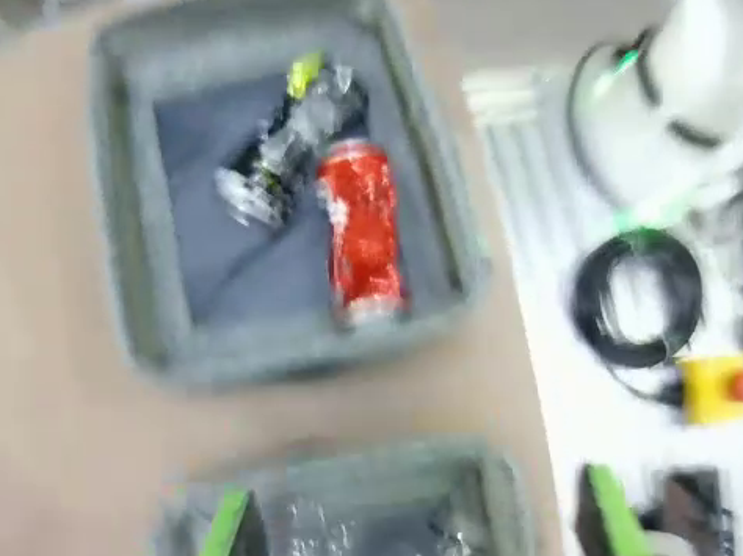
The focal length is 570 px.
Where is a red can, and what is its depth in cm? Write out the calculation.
Pixel: (355, 171)
Edges: (332, 235), (396, 227)
Apparent span = sqrt((396 - 332)^2 + (235 - 227)^2) = 64 px
Real span: about 4.2 cm
Depth = focal length * real span / apparent span = 570 * 4.2 / 64 = 37.4 cm
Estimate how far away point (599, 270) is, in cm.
51.7
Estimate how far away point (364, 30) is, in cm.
40.9
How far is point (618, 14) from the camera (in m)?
0.622
